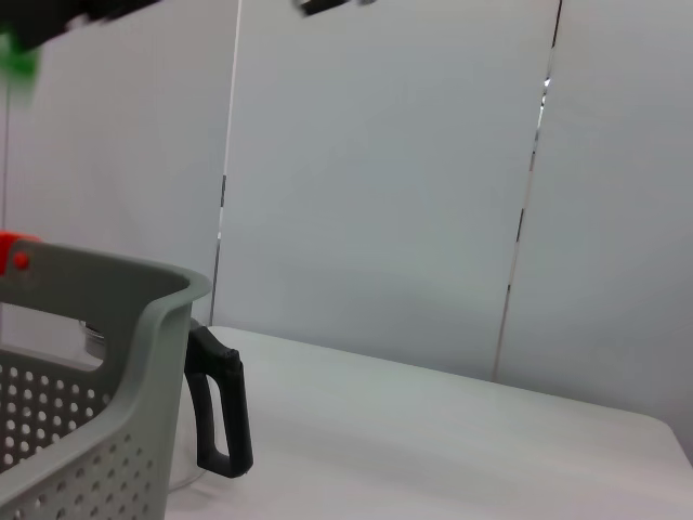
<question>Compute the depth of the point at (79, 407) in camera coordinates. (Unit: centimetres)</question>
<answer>35.4</answer>
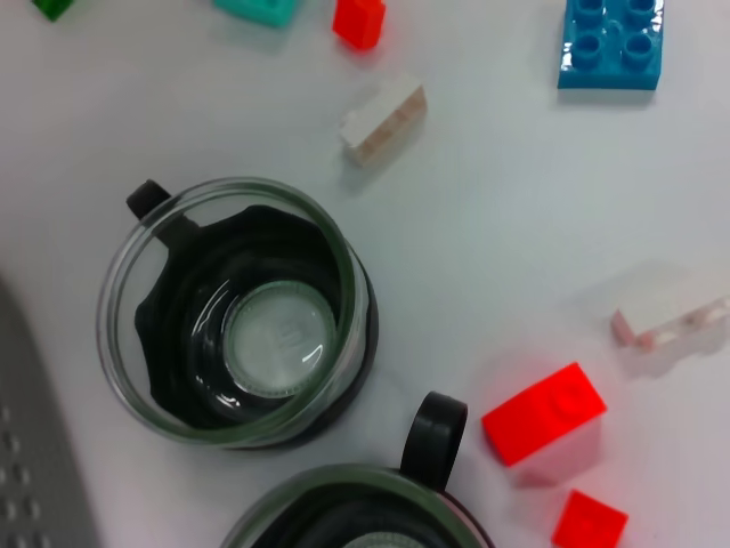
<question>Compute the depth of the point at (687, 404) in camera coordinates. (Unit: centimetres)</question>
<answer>20.3</answer>
